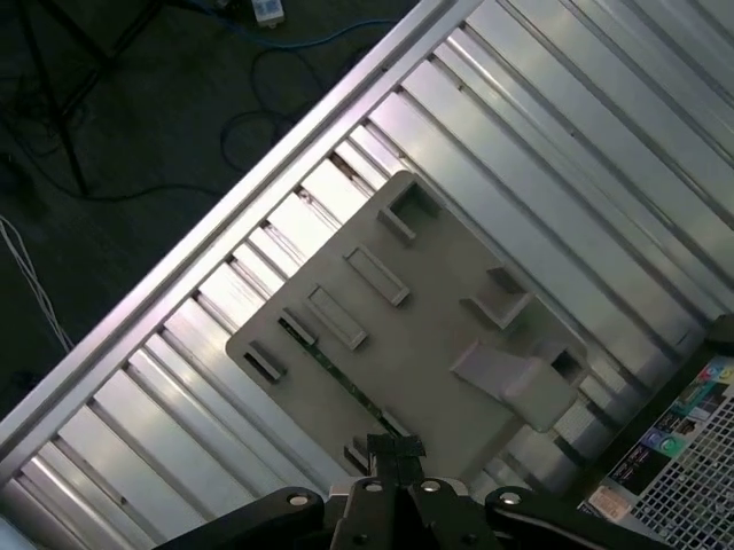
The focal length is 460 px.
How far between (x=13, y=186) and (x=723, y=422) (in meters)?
1.501

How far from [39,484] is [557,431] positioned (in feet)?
1.379

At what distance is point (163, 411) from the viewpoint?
363 mm

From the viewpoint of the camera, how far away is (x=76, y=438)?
0.359 meters

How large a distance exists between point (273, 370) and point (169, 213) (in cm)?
98.9

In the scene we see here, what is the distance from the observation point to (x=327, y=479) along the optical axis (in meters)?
0.364

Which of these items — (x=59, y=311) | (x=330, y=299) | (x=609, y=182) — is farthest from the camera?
(x=59, y=311)

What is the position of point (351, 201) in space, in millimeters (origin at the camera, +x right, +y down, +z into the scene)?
(-13, -66, 374)

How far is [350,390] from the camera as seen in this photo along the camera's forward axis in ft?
1.175

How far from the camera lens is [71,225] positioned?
1.179m

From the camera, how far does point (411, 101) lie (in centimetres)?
38.0

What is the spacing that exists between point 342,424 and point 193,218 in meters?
0.973

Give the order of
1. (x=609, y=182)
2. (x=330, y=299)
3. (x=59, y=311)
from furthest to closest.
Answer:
(x=59, y=311), (x=609, y=182), (x=330, y=299)

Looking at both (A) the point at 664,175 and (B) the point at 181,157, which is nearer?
(A) the point at 664,175

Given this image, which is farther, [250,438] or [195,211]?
[195,211]

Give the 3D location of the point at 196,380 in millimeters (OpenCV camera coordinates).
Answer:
(-138, 81, 365)

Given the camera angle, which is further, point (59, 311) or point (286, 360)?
point (59, 311)

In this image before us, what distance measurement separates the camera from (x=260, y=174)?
37.3cm

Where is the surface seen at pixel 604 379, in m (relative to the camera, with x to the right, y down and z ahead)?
(0.198, 0.083, 0.375)

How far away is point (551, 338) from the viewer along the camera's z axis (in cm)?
36.8

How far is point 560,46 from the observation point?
0.385m

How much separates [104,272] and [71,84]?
49.9cm

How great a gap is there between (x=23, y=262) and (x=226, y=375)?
3.713 ft
